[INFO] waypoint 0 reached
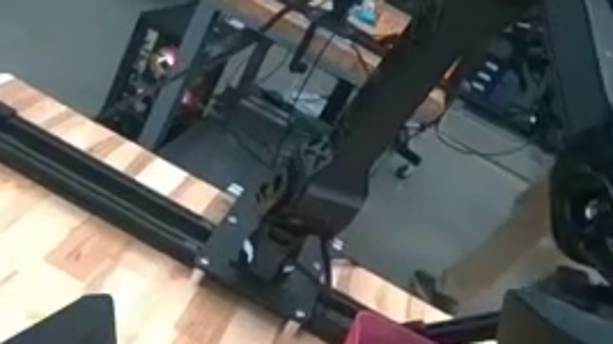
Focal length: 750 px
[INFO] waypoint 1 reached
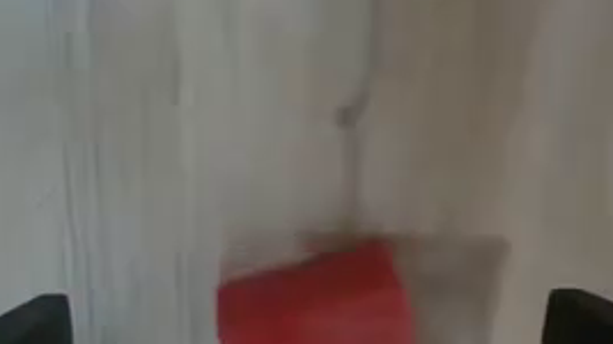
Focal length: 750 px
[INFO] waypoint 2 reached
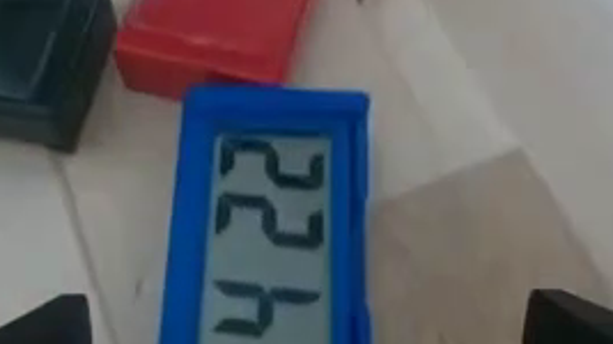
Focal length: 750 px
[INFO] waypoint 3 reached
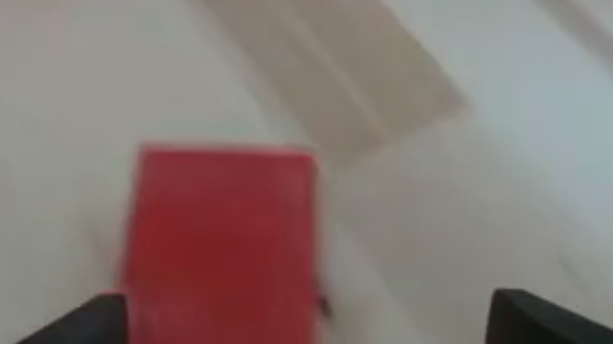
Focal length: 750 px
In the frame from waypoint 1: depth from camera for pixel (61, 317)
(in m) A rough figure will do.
~0.1 m
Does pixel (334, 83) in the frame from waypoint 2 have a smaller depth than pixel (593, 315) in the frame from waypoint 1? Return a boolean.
False
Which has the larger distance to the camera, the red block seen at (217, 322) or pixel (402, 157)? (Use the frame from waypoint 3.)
Pixel (402, 157)
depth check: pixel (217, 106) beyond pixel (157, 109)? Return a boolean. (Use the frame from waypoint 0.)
True
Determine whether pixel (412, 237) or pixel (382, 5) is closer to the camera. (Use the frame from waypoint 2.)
Pixel (412, 237)
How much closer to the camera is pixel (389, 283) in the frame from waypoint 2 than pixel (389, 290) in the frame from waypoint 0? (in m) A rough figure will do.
0.8 m
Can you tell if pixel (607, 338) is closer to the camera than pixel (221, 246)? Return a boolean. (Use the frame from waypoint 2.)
True
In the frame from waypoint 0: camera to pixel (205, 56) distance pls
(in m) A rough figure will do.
~2.2 m
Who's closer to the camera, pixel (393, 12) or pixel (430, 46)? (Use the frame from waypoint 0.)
Pixel (430, 46)
